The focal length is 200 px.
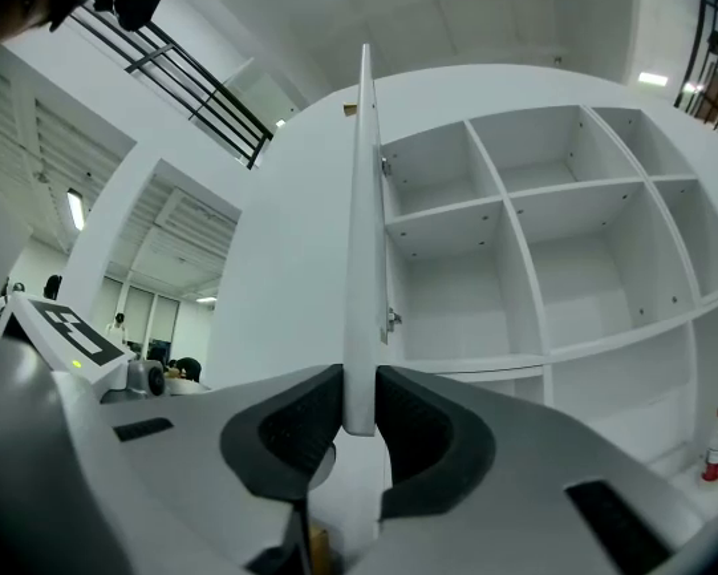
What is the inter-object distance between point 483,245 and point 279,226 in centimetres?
105.2

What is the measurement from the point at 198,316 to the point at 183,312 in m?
0.431

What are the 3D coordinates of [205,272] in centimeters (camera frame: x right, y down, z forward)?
(-292.3, -23.0, 329.5)

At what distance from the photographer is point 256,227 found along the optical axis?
1264 mm

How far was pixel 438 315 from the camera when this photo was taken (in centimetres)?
55.9

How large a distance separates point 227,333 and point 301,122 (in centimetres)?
202.3

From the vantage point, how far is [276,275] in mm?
977

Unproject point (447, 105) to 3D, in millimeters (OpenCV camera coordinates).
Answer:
(471, -964, 767)

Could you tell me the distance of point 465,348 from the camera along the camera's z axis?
500 millimetres

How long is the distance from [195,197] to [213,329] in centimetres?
108.5

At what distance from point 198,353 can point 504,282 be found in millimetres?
6778

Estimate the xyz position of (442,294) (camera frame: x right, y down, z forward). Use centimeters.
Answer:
(24.8, 2.2, 56.7)

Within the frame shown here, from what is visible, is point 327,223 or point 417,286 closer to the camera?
point 417,286

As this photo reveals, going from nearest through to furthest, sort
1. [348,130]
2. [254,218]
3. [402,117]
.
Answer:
[402,117] < [348,130] < [254,218]

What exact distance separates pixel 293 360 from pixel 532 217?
0.910 metres

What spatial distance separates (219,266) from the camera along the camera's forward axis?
295.7 cm

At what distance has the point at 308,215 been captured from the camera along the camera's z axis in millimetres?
992

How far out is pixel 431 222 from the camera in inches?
16.93

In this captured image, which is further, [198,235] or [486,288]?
[198,235]

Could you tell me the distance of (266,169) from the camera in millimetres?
1571

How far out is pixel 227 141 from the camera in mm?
1529

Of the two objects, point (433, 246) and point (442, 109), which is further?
point (442, 109)

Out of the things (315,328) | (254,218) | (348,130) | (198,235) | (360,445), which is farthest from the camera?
(198,235)
